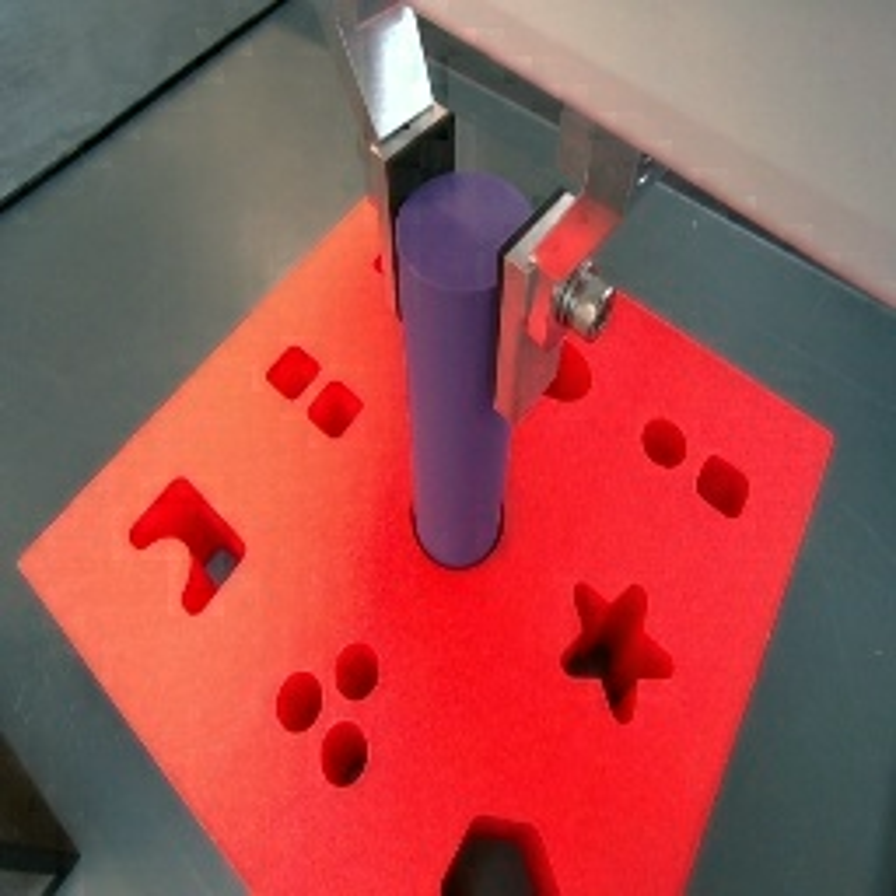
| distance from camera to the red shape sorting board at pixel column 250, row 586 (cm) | 19.4 |
